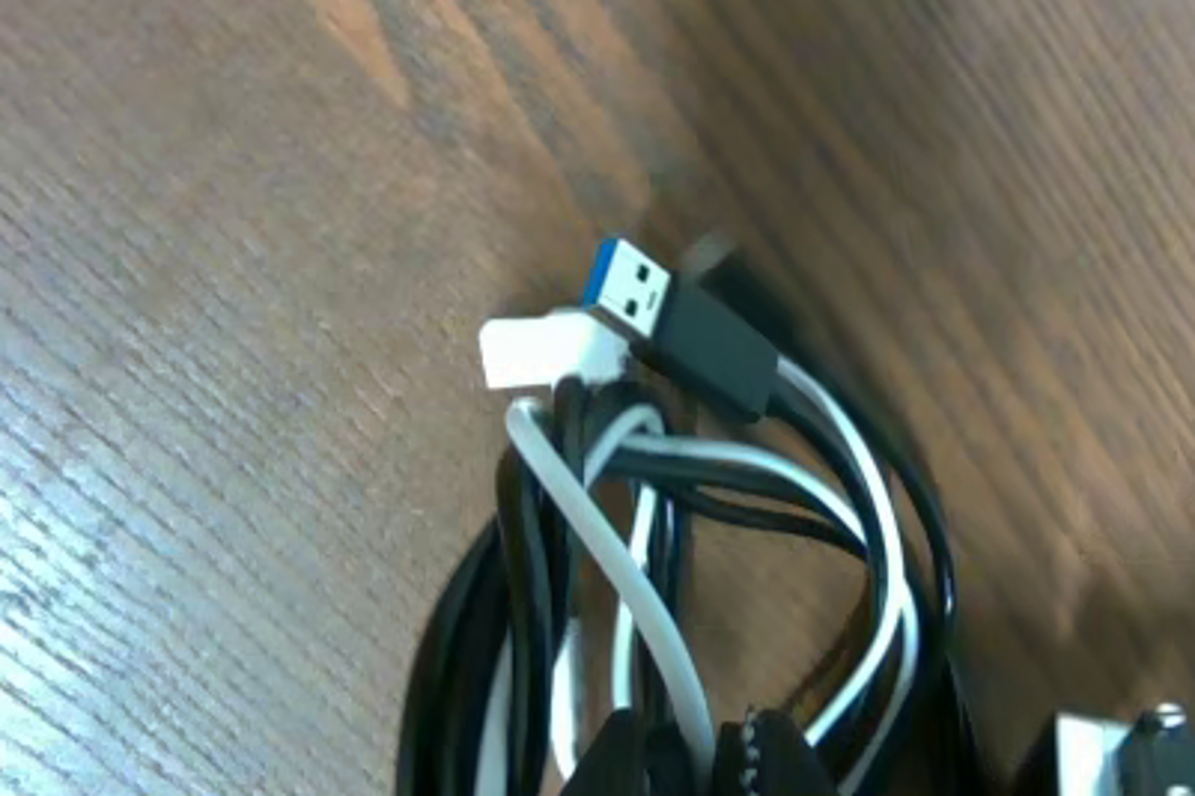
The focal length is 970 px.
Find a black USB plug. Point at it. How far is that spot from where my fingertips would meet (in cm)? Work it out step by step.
Where the fingertips would meet: pixel (694, 767), depth ≈ 9.5 cm
Black USB plug: pixel (692, 335), depth ≈ 18.6 cm
Ahead = object depth - fingertip depth = 18.6 - 9.5 = 9.1 cm
Right of the fingertips ≈ -0.1 cm
Down from the fingertips ≈ -5.1 cm
Straight-line distance = √(ahead² + right² + down²) = √(9.1² + (-0.1)² + (-5.1)²) = 10.4 cm
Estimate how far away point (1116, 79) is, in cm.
24.0
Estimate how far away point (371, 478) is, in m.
0.185
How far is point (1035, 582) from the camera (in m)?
0.242
